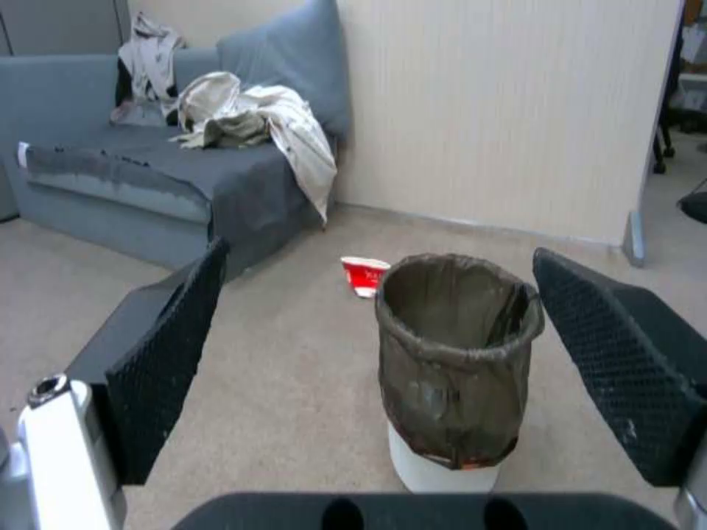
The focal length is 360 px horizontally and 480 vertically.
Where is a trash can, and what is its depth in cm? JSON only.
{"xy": [460, 321], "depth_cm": 67.4}
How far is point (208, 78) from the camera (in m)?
1.472
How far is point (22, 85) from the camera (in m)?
1.575
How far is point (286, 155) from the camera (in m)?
1.296
